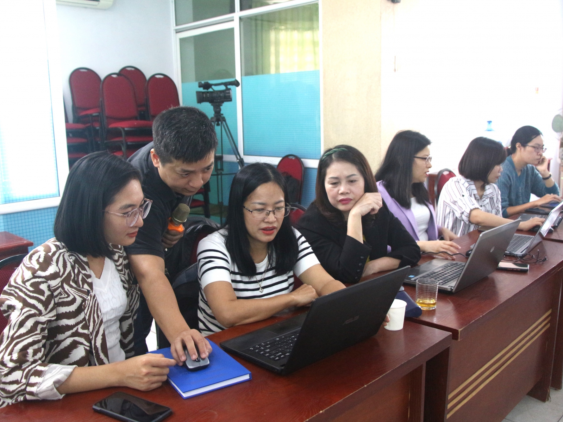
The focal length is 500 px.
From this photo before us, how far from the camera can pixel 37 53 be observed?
10.5 feet

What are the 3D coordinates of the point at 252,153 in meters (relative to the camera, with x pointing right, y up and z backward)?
(-0.33, 0.65, -5.65)

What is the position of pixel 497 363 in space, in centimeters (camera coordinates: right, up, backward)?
(82, -58, -190)

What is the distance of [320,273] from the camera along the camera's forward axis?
175 centimetres

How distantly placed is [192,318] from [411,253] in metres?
0.93

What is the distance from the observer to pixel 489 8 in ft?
17.7

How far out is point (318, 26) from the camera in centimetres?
471

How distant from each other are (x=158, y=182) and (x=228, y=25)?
439 cm

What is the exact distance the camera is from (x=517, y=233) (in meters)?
2.65

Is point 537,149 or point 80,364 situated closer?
point 80,364

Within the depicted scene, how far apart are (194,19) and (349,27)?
2443 millimetres

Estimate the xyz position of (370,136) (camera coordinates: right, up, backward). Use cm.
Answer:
(76, 64, -428)

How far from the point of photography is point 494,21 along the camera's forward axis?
5562mm

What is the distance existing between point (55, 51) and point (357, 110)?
2412mm

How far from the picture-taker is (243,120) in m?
5.65

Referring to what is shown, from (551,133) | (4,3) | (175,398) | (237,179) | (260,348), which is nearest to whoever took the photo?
(175,398)

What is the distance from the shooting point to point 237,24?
5.41m

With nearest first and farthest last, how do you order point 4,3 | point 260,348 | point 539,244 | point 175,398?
point 175,398, point 260,348, point 539,244, point 4,3

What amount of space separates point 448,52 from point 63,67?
13.0ft

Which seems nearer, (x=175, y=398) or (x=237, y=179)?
(x=175, y=398)

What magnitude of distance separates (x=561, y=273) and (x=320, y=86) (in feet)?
9.89

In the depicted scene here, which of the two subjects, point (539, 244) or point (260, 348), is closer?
point (260, 348)

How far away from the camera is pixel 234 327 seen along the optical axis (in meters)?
1.43
